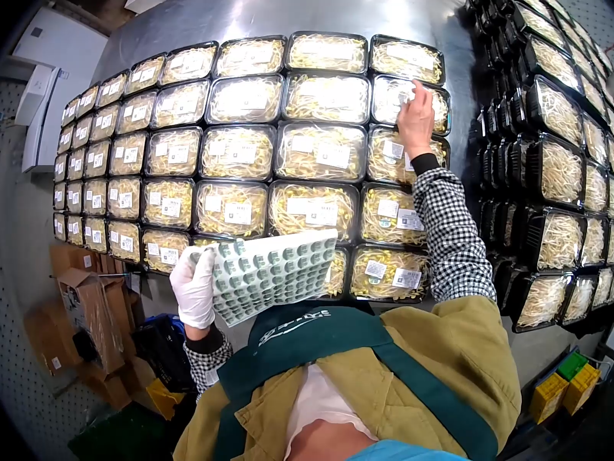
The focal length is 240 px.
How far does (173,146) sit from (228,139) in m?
0.153

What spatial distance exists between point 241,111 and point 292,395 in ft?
1.718

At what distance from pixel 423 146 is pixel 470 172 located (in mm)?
278

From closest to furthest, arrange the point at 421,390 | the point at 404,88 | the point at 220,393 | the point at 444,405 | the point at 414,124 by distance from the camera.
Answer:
the point at 444,405 < the point at 421,390 < the point at 220,393 < the point at 414,124 < the point at 404,88

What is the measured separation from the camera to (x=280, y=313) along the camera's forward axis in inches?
21.67

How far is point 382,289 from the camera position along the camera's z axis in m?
0.477

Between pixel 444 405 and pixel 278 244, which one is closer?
pixel 444 405

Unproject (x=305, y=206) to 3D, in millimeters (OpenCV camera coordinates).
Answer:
(-3, -48, 468)

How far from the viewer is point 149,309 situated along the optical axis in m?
1.730

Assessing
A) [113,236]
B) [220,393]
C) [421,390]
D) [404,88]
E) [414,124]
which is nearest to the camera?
[421,390]

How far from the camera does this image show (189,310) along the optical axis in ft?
0.921

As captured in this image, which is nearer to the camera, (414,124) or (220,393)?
(220,393)

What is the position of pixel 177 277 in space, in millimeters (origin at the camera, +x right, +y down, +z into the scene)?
(-174, 61, 279)

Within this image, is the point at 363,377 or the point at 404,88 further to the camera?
the point at 404,88

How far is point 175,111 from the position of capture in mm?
475

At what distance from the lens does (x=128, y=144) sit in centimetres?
50.0

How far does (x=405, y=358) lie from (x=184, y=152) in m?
0.583

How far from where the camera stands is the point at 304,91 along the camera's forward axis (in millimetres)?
448

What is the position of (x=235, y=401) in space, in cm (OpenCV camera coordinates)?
(-9.2, 20.7, 22.7)

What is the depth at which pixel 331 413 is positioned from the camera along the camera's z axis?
0.538 ft

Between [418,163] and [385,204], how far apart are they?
10.7cm

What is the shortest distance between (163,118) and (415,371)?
0.715m

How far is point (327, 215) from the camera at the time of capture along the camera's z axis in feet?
1.527
